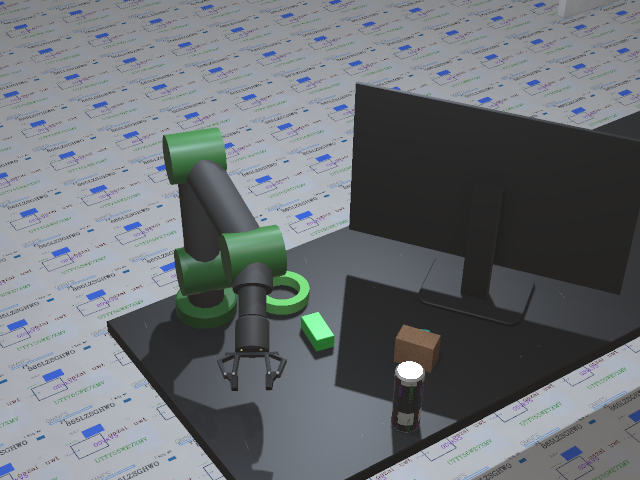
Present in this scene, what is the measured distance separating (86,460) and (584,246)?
1444 millimetres

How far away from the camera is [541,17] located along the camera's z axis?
509.8 cm

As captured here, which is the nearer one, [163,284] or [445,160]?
[445,160]

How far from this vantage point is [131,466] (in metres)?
3.000

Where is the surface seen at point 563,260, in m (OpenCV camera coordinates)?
(0.485, 0.041, 2.327)

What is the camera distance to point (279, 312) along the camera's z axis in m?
2.382

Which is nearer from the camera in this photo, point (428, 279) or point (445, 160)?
point (445, 160)

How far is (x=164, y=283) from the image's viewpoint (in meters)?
3.591

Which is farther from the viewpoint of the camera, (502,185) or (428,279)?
(428,279)

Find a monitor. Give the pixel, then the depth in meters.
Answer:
(492, 198), 2.272 meters

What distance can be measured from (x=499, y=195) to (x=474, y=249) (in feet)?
0.481

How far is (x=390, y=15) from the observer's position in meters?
5.082

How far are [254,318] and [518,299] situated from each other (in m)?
0.635

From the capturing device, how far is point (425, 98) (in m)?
2.230

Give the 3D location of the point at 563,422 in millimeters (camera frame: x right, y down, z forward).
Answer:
(658, 493, 3157)

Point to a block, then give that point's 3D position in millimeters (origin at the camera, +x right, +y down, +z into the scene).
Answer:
(317, 331), at (-5, 180, 2301)

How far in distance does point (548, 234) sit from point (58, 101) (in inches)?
103.58

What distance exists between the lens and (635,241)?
2.610 m

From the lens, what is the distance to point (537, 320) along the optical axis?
2388 millimetres
